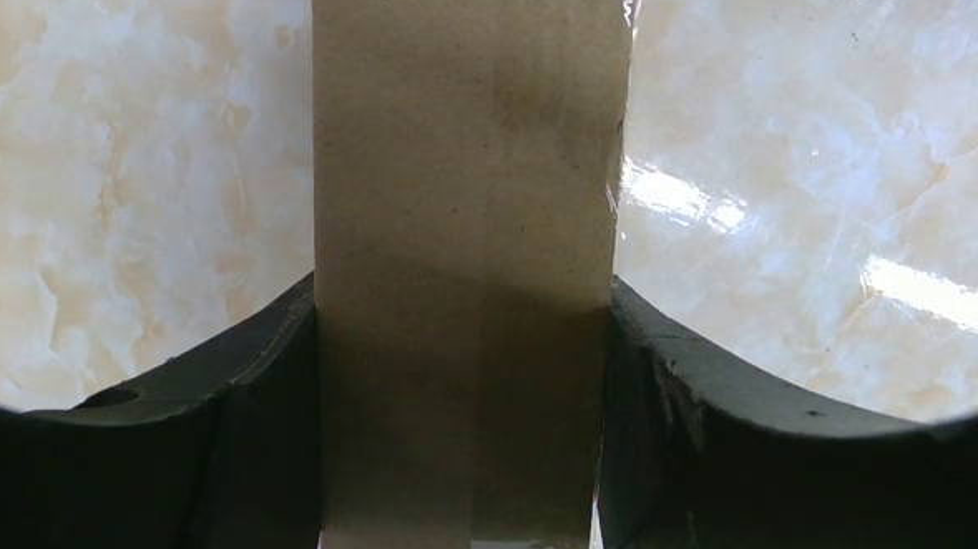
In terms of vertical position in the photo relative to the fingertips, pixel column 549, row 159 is further up.
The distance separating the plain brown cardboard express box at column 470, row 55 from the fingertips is 6.3 cm.
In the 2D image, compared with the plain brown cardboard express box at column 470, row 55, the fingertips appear lower.
